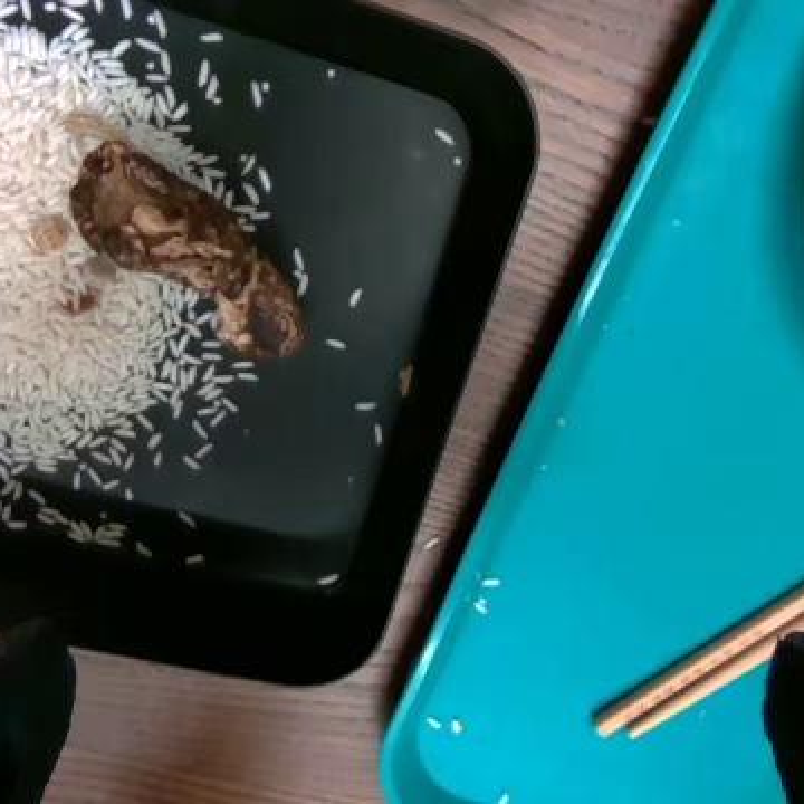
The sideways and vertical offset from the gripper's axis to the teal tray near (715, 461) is 10 centimeters right and 6 centimeters down.
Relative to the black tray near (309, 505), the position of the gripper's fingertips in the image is lower.
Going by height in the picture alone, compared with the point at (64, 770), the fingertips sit higher.
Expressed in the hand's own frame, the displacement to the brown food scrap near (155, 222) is 7 centimeters left, 3 centimeters up and 12 centimeters forward.
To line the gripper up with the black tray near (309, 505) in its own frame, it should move 4 centimeters left and 6 centimeters down.
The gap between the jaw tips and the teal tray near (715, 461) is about 19 centimeters.
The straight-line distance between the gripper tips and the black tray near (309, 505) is 15 centimeters.
